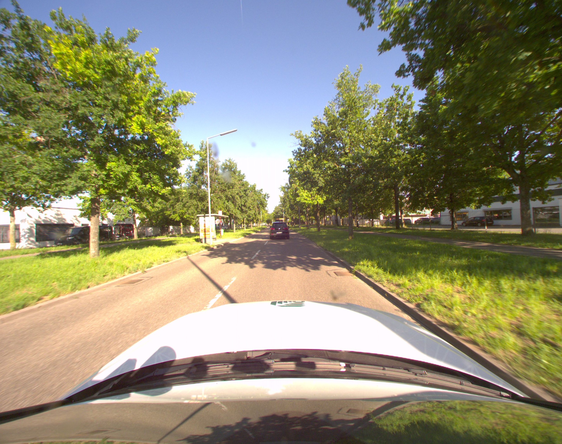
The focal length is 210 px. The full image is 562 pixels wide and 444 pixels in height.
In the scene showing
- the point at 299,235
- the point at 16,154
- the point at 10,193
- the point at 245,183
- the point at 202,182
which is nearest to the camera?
the point at 10,193

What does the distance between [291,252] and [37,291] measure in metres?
8.52

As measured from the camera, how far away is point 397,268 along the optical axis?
19.1 ft

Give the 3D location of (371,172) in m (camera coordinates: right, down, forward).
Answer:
(4.98, -2.73, 12.14)

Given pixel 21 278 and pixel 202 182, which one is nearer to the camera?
pixel 21 278

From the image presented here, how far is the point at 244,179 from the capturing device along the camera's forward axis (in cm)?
3321

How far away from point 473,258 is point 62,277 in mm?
12378

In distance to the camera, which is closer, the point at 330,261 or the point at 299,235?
the point at 330,261

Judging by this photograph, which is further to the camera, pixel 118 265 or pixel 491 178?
pixel 491 178

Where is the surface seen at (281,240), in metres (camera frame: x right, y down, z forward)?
(-0.25, 1.72, 18.14)

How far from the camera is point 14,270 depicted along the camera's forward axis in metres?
7.51

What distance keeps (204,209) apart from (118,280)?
21.2 metres

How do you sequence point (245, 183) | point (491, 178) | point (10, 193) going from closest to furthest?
point (10, 193) < point (491, 178) < point (245, 183)

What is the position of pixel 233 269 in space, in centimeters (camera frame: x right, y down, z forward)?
(-174, 164, 712)

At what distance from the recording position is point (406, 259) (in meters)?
6.88

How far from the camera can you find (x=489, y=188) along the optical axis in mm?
13987

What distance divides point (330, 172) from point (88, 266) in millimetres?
13339

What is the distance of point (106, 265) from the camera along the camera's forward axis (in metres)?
8.03

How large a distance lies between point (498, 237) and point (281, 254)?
11.7 metres

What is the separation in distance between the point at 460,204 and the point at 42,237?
42.9 m

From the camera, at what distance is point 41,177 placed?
7.32 m

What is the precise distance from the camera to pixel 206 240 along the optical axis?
1843 cm

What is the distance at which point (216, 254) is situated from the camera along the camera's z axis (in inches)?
460
